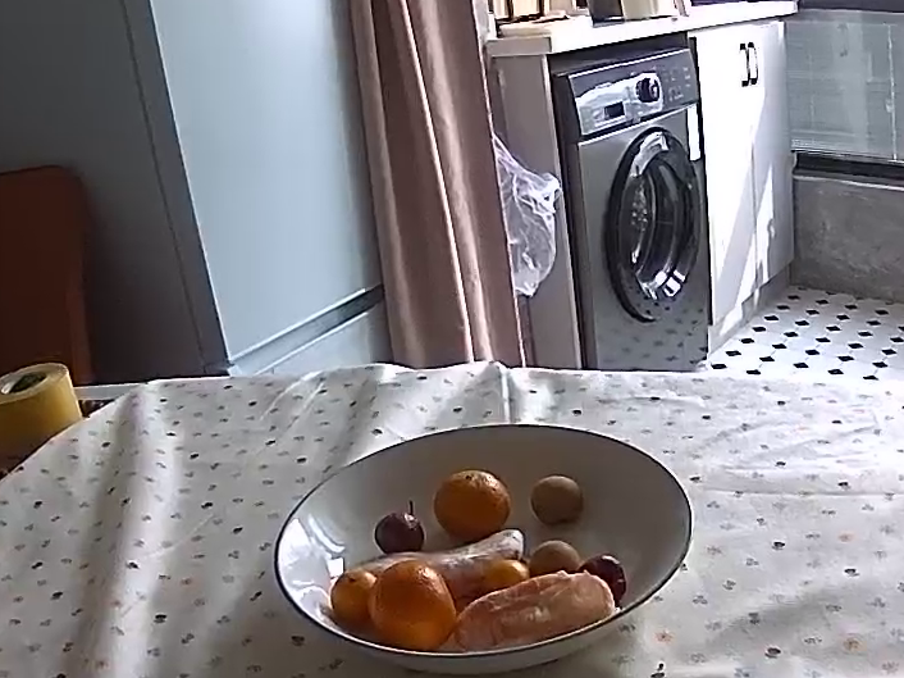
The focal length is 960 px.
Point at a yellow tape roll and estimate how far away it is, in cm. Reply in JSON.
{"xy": [28, 408], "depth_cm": 70.6}
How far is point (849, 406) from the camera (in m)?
0.59
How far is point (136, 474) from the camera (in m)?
0.62
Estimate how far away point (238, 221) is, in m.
1.22
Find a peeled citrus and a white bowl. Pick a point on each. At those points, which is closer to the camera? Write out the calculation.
Peeled citrus: pixel (412, 610), depth ≈ 41.6 cm
White bowl: pixel (634, 518), depth ≈ 48.1 cm
Compare the depths: 41.6 < 48.1
Closer: peeled citrus
